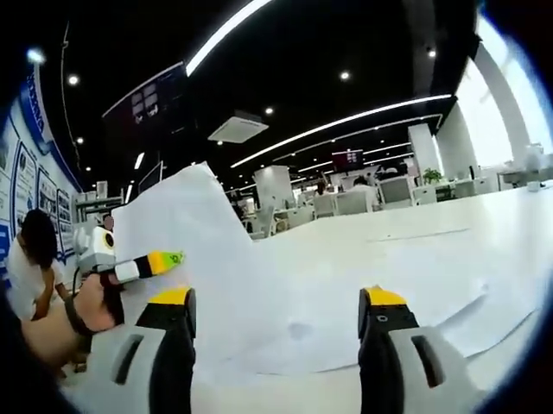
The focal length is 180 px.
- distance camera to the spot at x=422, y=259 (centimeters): 23.0
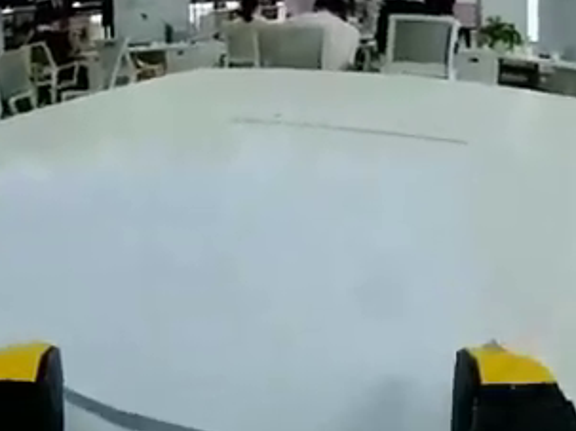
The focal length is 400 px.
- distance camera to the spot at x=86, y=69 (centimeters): 379.0
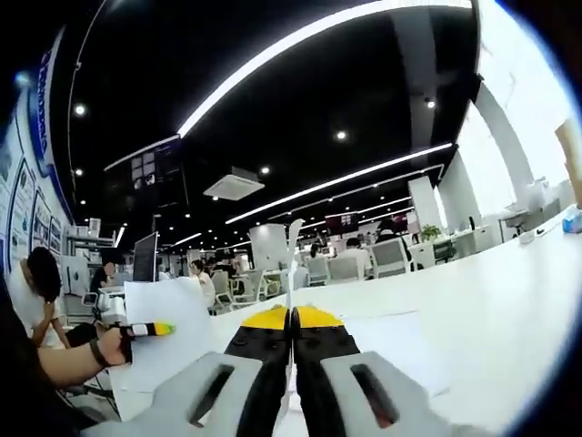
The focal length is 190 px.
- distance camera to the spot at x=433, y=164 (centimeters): 435.4
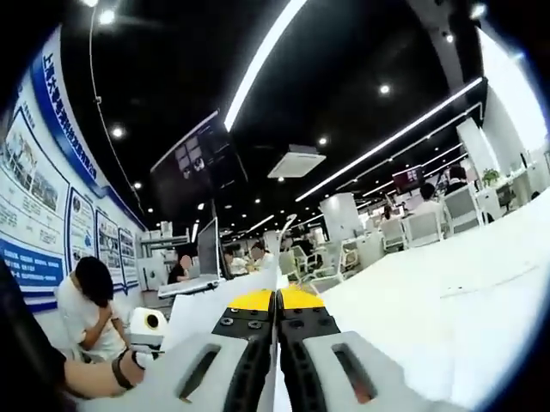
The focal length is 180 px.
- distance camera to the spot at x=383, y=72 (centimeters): 179.9
